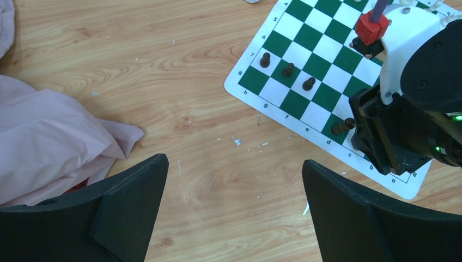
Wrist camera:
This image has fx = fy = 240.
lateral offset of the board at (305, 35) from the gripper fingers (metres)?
right 0.112
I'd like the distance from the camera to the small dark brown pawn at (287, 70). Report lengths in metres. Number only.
0.359
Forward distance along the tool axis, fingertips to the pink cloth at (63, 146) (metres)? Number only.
0.059
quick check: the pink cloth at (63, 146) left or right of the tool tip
left
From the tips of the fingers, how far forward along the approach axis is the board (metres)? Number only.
0.294
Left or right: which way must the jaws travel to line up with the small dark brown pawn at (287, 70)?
right
